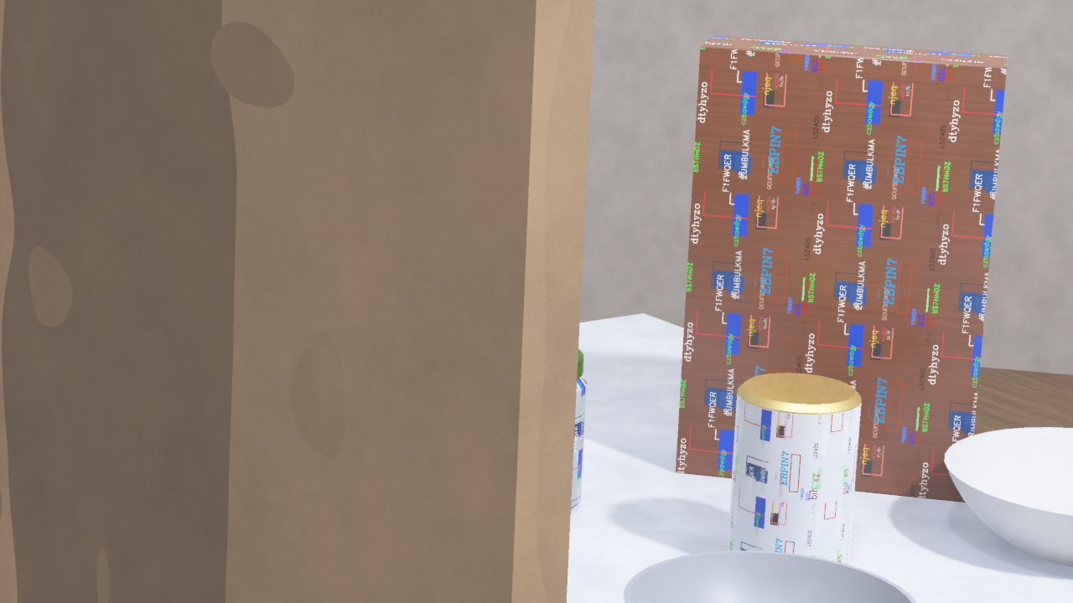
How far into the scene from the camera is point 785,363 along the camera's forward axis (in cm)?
160.4

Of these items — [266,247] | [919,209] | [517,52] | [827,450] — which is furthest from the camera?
[919,209]

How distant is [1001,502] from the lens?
4.793 feet

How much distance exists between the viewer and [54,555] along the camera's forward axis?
96.1 cm

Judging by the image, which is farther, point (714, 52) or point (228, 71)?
point (714, 52)

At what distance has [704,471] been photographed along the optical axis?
163.3cm

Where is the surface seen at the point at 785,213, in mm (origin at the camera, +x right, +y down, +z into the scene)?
(161, -57, 1580)

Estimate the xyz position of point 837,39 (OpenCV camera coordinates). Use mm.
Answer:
(529, -460, 4273)

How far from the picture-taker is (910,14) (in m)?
4.24

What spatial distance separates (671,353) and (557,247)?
4.099ft

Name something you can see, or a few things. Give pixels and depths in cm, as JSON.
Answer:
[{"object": "can", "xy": [794, 466], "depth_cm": 142.7}]

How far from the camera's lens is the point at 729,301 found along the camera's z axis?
5.253 feet

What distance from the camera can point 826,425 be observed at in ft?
4.67

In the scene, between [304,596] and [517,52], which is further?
[304,596]

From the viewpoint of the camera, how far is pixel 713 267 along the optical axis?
1.60 m

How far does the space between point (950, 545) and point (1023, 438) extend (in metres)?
0.12

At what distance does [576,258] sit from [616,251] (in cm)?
375.1

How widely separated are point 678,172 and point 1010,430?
2802 millimetres
